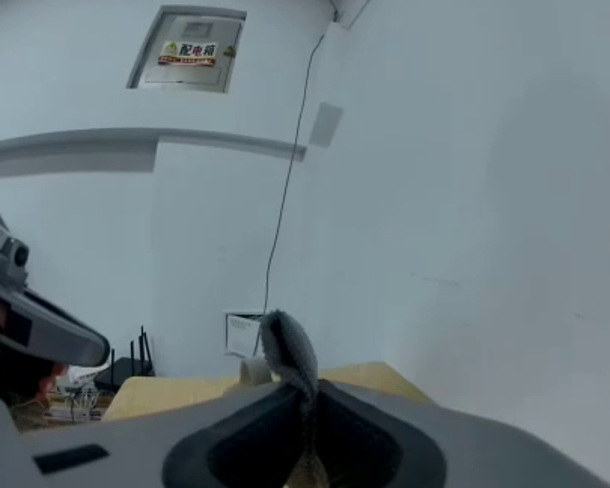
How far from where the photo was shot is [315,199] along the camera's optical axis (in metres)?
1.06

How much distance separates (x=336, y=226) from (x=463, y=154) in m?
0.54

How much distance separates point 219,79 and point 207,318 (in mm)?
1115

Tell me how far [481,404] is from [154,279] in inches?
45.31

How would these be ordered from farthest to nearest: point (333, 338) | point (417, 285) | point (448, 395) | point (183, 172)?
point (183, 172), point (333, 338), point (417, 285), point (448, 395)

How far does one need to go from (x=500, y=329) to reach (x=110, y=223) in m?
1.40

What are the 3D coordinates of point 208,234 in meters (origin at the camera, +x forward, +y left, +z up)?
(0.953, 0.419, 0.048)

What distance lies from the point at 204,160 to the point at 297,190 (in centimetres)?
43.8

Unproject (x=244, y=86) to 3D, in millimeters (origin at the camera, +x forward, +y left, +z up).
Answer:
(919, 270, 712)

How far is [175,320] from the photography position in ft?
3.01

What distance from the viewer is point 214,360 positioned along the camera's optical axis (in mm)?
970

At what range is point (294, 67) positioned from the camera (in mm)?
970

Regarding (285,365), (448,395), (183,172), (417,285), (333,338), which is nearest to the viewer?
(285,365)

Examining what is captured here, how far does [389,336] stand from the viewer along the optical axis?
521mm

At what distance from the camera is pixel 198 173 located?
932mm

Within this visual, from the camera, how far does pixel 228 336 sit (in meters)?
0.97

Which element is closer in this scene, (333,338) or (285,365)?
(285,365)

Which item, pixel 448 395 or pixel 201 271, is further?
pixel 201 271

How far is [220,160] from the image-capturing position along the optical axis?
3.137 feet

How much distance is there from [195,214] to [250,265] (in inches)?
13.07

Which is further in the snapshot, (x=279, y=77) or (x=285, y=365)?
(x=279, y=77)

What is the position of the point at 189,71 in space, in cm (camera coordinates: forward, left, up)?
(88.6, 54.0, 82.1)

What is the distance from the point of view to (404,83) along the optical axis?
53.2 cm
